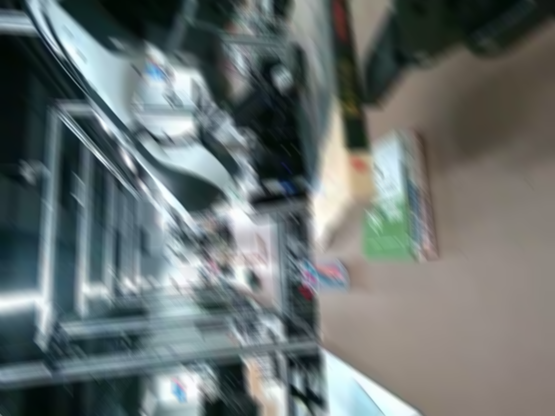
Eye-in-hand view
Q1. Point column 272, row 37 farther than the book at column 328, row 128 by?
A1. roughly 47.8 in

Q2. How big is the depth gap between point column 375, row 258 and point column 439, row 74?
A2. roughly 5.2 in

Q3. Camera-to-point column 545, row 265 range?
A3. roughly 16.0 in

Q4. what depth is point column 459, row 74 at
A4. roughly 21.2 in

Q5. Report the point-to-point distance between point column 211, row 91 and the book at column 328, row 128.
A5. roughly 2.0 in

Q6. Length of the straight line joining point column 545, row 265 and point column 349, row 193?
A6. roughly 16.7 in

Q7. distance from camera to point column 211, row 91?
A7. roughly 5.1 in

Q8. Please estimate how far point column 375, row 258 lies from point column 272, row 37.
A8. roughly 41.0 in

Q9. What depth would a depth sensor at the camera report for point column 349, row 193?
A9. roughly 4.7 in

